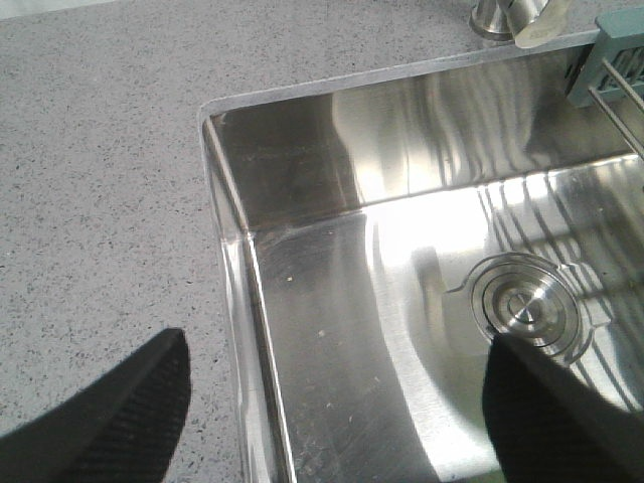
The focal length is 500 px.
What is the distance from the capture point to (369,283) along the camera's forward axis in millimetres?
551

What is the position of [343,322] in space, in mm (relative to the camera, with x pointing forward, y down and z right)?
(528, 106, 36)

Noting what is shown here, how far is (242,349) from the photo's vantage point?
1.053 feet

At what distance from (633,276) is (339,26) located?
16.44 inches

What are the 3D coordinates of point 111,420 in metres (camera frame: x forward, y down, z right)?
(0.080, 0.031, -0.031)

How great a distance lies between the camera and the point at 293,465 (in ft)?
1.505

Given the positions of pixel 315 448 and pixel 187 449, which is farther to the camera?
pixel 315 448

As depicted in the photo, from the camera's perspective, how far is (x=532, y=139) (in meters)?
0.571

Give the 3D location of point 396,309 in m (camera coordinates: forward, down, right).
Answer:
(0.535, 0.093, 0.094)

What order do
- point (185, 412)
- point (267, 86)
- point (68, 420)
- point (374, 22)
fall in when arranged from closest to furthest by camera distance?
point (68, 420) < point (185, 412) < point (267, 86) < point (374, 22)

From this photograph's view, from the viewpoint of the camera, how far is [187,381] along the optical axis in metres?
0.114

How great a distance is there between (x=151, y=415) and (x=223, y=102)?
14.60 inches

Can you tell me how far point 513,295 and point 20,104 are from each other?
51.7 cm

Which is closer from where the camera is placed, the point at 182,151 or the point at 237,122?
the point at 182,151

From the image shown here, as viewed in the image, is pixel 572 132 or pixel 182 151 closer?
pixel 182 151

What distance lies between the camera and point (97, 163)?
0.396 m

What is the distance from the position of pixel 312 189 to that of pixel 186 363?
0.450m

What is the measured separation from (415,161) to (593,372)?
0.278 meters

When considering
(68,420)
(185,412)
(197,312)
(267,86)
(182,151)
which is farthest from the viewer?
(267,86)

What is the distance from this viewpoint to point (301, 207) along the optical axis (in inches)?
22.75

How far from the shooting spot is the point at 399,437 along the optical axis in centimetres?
46.8

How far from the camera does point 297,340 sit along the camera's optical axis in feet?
1.700

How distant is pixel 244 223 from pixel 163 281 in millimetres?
237
